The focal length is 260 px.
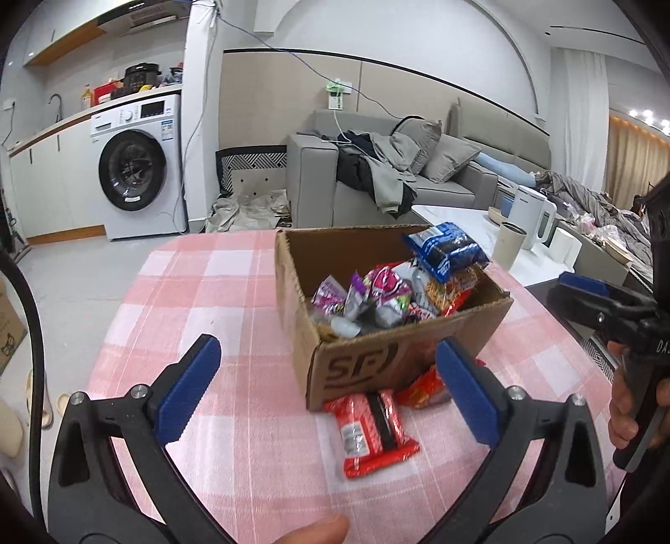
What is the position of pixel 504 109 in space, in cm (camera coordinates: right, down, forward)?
(202.2, -175.3, 203.7)

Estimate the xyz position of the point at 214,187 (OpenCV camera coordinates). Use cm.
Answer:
(-79.2, -52.2, 162.4)

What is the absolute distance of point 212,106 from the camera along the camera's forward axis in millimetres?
1323

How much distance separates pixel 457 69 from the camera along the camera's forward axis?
1733 millimetres

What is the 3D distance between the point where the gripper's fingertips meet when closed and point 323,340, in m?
0.03

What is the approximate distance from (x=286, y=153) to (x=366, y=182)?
750 millimetres

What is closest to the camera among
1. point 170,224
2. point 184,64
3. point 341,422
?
point 341,422

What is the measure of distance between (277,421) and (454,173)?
6.240 ft

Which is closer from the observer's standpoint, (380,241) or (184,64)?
(380,241)

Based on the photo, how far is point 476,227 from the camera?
936 millimetres

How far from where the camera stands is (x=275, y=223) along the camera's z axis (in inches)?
63.40

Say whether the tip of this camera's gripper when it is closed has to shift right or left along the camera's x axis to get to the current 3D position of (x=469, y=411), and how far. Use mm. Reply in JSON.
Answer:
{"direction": "right", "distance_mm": 51}

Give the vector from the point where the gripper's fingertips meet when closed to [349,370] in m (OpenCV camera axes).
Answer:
(0.016, 0.041, 0.040)

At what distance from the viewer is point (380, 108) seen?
1.82 metres

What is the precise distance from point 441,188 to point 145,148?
5.923ft

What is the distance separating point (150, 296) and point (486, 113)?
9.701 ft

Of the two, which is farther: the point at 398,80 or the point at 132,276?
the point at 398,80

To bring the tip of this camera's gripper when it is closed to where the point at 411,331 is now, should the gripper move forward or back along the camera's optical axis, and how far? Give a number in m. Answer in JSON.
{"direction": "forward", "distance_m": 0.034}

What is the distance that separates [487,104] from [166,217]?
303.9cm

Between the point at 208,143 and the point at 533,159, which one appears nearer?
the point at 208,143

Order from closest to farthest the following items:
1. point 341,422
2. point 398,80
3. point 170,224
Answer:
1. point 341,422
2. point 170,224
3. point 398,80

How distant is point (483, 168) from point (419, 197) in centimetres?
69.4

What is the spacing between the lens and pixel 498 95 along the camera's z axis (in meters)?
1.94

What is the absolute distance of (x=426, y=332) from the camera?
6.62 inches

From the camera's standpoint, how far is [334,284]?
277 mm

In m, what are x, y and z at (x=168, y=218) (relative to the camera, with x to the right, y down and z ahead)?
(-0.962, -0.264, 1.325)

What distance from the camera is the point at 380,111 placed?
1.84 m
